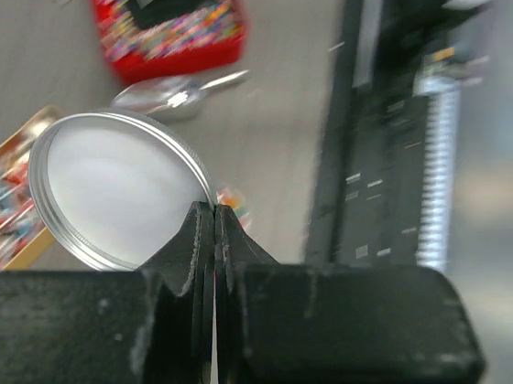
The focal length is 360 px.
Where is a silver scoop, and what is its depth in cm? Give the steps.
Position in the image: (169, 100)
Edges: (179, 75), (183, 120)
Apparent span = √((183 − 179)² + (120 − 75)²) = 45 px
Actual span ≈ 5.9 cm
Distance = focal length × actual span ÷ apparent span = 360 × 5.9 ÷ 45 = 47.2 cm
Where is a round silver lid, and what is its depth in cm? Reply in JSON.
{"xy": [114, 180], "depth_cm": 16.1}
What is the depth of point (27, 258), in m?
0.422
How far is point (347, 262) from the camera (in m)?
0.445
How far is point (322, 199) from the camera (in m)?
0.473
